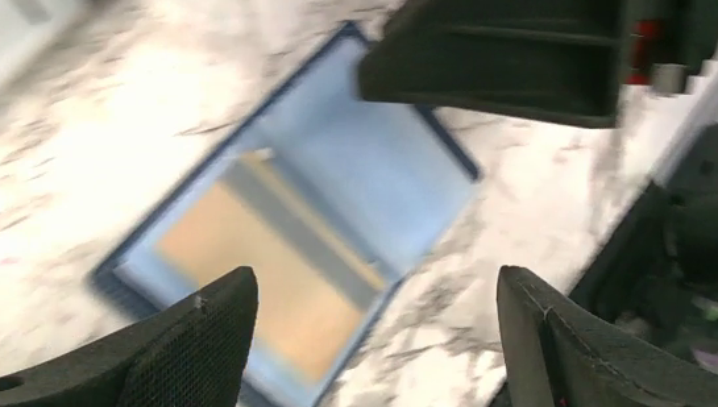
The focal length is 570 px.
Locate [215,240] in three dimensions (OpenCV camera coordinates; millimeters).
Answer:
(-57, 15, 233)

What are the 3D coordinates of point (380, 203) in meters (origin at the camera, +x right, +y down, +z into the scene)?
(0.010, 0.000, 0.270)

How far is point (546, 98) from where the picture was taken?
163 mm

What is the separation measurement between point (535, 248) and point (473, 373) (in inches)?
3.14

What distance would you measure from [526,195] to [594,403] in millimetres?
251

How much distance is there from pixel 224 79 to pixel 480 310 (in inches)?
6.62

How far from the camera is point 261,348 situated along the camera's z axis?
23.2cm

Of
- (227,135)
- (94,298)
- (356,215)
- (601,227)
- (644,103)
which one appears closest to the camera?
(94,298)

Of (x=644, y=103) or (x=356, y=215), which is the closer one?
(x=356, y=215)

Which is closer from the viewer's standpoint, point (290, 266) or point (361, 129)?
point (290, 266)

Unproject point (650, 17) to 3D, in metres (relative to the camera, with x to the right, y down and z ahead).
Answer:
(0.078, -0.050, 0.147)

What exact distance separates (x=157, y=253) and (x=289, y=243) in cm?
5.3

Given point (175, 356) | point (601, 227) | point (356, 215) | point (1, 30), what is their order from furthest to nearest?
point (601, 227)
point (356, 215)
point (1, 30)
point (175, 356)

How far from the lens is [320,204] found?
0.839ft

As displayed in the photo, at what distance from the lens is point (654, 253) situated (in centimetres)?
35.5

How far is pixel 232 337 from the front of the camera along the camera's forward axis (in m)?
0.130

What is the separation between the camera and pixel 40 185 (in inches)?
8.15

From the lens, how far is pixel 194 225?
0.755ft

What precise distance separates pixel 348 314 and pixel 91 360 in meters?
0.172

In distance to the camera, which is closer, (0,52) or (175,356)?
(175,356)

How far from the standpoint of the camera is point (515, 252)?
1.017ft

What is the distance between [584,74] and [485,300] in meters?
0.165

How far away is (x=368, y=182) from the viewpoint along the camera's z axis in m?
0.269
